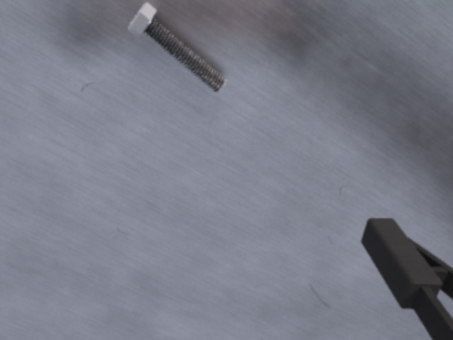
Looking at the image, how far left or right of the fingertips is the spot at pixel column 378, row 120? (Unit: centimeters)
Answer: 7.9 cm right.
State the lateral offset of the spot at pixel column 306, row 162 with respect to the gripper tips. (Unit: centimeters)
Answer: 5.7 cm right.
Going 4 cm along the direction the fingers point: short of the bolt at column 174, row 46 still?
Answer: Yes.
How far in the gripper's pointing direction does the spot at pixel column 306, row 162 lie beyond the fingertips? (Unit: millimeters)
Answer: ~71 mm.
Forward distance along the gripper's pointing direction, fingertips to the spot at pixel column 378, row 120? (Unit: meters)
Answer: ~0.069 m.
